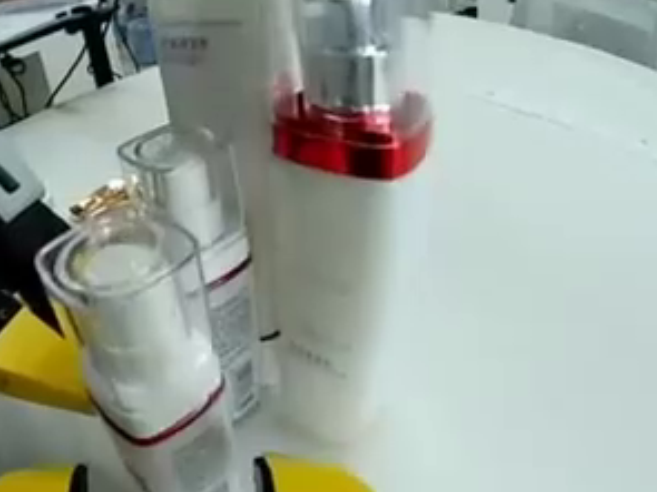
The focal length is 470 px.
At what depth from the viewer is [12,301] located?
10.6 centimetres

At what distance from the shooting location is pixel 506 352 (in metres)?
0.219

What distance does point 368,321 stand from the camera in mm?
133

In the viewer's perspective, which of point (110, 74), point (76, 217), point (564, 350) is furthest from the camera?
point (110, 74)

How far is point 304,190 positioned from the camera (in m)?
0.116

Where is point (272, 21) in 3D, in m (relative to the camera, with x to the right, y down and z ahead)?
(-0.011, -0.058, 0.111)

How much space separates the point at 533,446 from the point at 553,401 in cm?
2.7

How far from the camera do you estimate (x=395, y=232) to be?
0.117m

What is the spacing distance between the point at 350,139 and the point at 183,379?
0.211 ft

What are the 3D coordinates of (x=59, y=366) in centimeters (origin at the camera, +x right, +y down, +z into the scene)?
(-7.1, 3.3, 10.8)

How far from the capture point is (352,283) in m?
0.125

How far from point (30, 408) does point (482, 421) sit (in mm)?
205

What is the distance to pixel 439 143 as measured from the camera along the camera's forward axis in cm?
40.5

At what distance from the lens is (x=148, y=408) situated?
88mm

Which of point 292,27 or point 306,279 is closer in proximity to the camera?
point 292,27

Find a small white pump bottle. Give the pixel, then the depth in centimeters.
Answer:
(139, 355), 8.3 centimeters

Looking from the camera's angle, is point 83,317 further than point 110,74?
No

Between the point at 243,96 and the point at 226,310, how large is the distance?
0.064 metres

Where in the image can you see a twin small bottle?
[188,221]

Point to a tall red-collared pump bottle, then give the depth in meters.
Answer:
[348, 165], 0.107 meters
